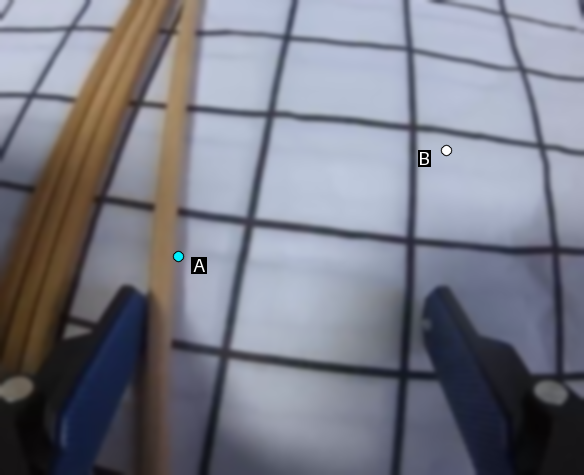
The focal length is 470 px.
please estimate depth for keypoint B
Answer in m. 0.143
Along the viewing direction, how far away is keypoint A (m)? 0.130
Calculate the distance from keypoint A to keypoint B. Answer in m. 0.089
